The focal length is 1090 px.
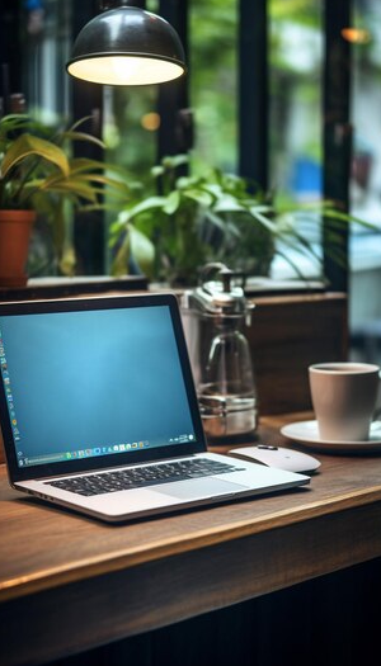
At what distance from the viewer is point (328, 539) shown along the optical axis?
157cm

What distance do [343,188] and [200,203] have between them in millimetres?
1123

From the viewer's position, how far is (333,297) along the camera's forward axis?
252cm

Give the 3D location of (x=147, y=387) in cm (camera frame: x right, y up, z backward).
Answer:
(-7, -9, -177)

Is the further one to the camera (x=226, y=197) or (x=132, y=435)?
(x=226, y=197)

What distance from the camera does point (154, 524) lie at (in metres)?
1.43

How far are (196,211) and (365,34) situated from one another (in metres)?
5.72

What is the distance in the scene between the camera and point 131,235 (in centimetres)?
237

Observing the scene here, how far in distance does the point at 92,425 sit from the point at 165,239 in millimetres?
879

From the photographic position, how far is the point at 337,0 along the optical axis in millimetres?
3463

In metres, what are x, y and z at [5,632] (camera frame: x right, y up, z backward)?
(-0.20, -0.33, -1.19)

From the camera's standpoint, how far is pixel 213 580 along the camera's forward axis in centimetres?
140

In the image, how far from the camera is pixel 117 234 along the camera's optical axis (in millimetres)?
2522

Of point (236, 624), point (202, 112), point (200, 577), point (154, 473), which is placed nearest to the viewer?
point (200, 577)

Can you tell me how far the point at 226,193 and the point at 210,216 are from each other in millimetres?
103

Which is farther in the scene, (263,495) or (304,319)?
(304,319)

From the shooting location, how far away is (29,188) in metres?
1.99

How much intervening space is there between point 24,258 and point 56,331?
337mm

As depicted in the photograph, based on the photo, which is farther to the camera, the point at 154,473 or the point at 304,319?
the point at 304,319

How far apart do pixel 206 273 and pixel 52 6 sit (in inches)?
105

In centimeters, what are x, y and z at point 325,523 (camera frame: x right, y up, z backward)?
(19, -27, -156)

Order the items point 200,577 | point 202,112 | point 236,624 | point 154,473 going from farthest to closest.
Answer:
1. point 202,112
2. point 236,624
3. point 154,473
4. point 200,577

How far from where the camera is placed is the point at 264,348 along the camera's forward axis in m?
2.36
